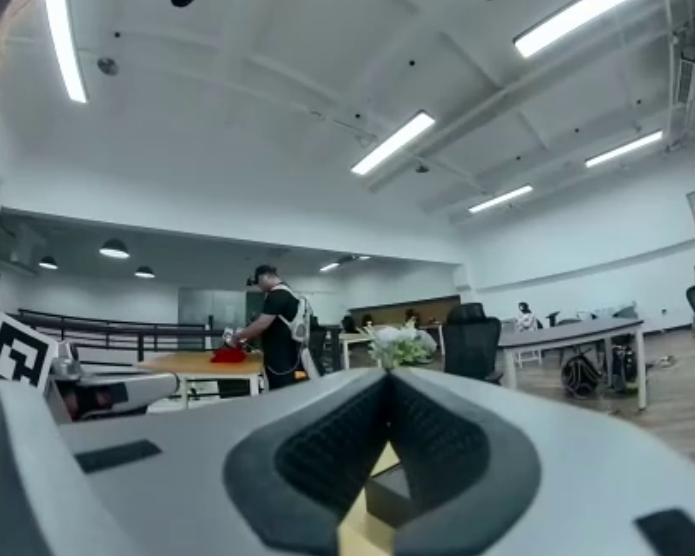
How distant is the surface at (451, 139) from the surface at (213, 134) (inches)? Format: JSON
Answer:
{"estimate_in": 132.5}
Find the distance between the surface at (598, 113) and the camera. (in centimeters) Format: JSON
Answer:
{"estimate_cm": 209.9}
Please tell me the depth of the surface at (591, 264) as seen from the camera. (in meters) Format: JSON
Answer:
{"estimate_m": 3.354}
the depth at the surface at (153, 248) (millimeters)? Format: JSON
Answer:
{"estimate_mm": 6307}
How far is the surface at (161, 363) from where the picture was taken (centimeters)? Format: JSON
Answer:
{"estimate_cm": 202.1}
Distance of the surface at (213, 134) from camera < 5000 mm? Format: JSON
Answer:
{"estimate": true}
